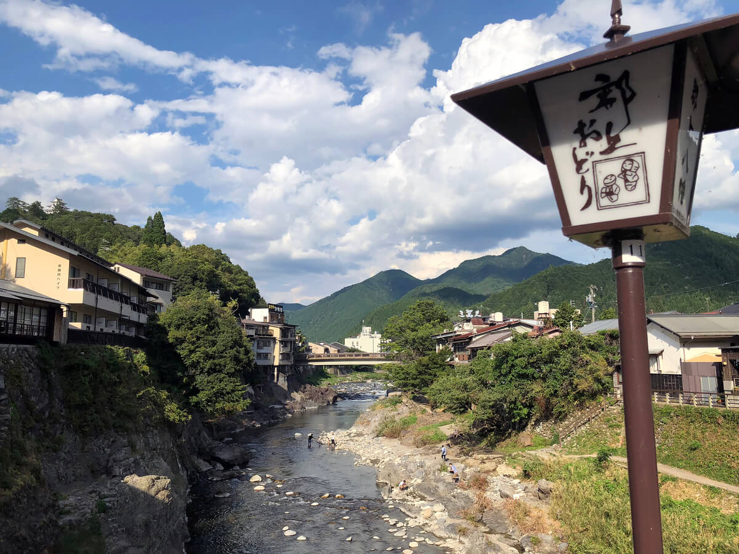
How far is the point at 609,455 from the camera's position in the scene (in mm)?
25219

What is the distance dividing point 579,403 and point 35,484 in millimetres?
31099

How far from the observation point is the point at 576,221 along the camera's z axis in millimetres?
4273

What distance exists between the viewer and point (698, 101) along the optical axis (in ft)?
14.1

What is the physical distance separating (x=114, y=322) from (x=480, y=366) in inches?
1188

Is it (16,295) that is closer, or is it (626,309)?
(626,309)

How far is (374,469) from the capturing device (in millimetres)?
37438

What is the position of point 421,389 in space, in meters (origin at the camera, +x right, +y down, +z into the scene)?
(5.78, 12.47, 51.75)

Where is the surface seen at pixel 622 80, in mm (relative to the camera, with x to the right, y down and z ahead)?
(2255, -1745, 4148)

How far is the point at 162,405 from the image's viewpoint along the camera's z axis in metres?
31.5

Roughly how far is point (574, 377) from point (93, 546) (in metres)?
28.8

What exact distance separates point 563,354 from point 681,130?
3146 centimetres

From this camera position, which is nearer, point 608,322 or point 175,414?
point 175,414

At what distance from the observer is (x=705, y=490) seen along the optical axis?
20.0 meters

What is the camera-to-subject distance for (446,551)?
22.3 metres

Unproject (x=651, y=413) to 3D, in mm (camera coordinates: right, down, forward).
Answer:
(2265, 1096, 3748)

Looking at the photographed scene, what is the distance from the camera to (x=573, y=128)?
4.41 m

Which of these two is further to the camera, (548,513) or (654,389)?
(654,389)

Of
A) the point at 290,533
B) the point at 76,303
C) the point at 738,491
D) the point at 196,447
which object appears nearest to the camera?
the point at 738,491

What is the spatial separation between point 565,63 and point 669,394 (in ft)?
104

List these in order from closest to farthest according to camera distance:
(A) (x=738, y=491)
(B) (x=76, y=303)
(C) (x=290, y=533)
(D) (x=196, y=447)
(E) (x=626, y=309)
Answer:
(E) (x=626, y=309)
(A) (x=738, y=491)
(C) (x=290, y=533)
(B) (x=76, y=303)
(D) (x=196, y=447)

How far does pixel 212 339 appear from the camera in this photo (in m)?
41.9

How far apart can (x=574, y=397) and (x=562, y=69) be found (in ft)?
109
